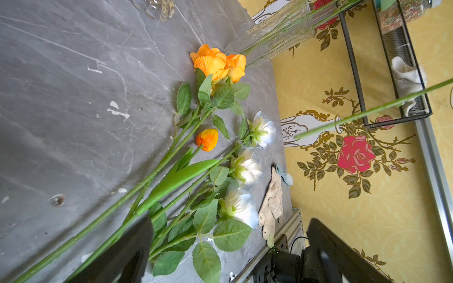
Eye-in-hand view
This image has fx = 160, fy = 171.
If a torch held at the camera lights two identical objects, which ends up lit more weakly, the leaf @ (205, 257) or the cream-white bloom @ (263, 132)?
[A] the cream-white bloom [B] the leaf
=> [A]
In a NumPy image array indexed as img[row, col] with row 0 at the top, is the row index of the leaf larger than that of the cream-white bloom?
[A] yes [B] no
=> [A]
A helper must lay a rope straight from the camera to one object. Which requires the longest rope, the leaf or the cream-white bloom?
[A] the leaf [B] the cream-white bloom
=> [B]
